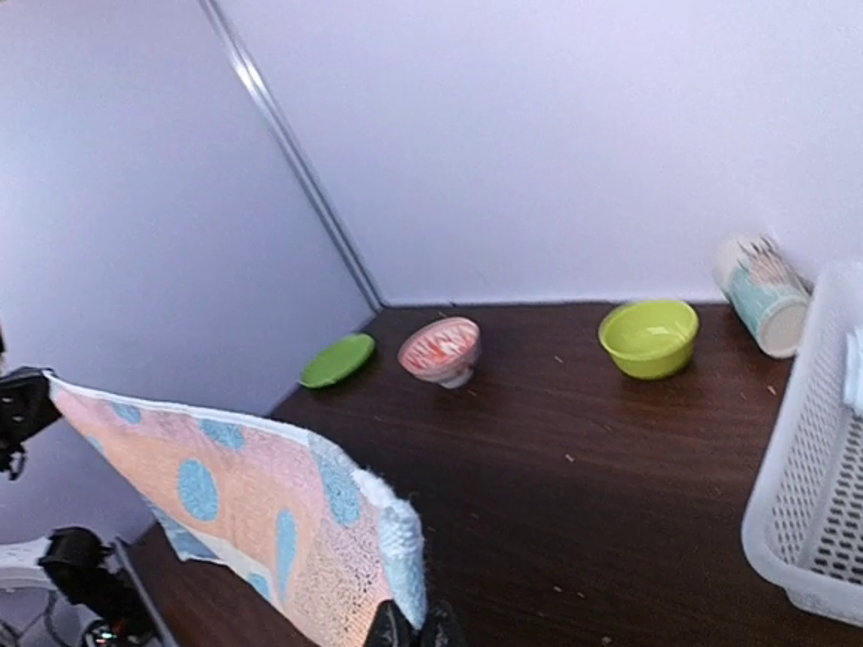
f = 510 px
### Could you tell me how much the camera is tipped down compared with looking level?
~24 degrees.

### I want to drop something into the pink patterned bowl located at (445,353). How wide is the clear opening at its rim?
~0.101 m.

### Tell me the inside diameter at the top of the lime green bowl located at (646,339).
~0.101 m.

